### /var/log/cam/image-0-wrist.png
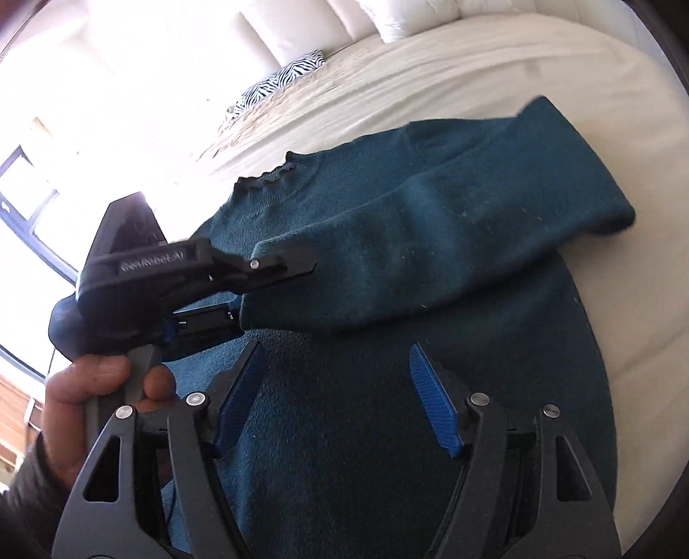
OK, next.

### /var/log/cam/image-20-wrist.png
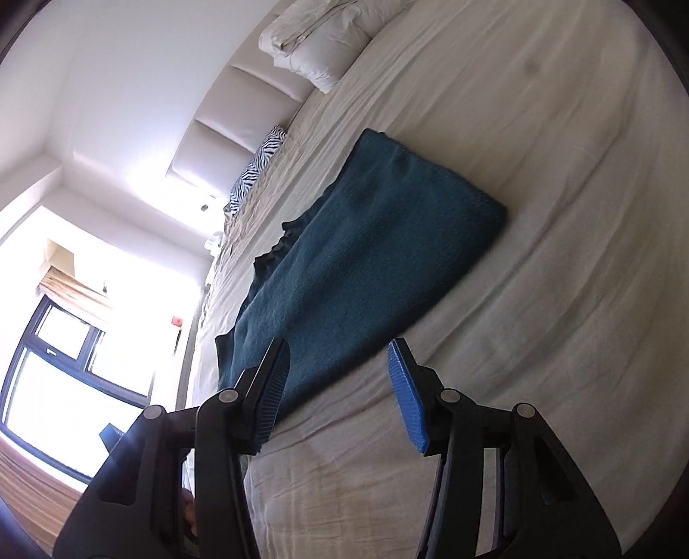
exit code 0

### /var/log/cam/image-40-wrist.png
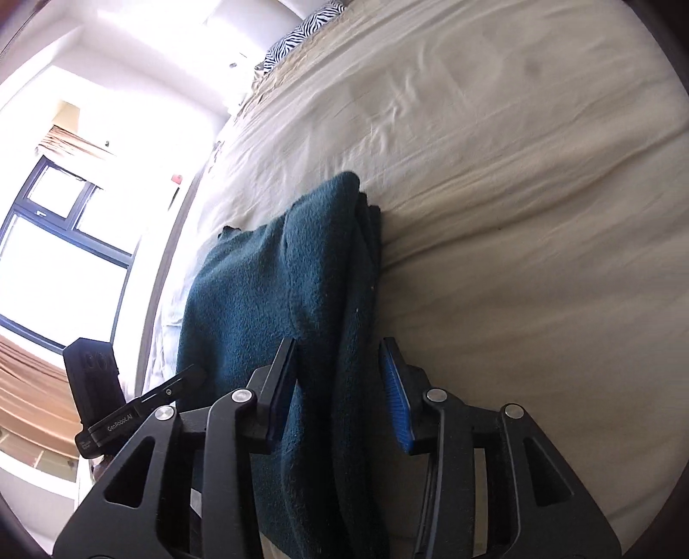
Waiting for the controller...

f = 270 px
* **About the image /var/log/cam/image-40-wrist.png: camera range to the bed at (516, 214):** 13 centimetres.
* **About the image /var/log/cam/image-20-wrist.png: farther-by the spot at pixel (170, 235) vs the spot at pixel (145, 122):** 67 centimetres.
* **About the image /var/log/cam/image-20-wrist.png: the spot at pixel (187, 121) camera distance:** 150 centimetres.
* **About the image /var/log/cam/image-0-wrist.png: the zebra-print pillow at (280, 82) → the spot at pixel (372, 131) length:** 115 centimetres.
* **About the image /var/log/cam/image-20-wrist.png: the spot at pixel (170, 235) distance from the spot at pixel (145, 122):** 107 centimetres.
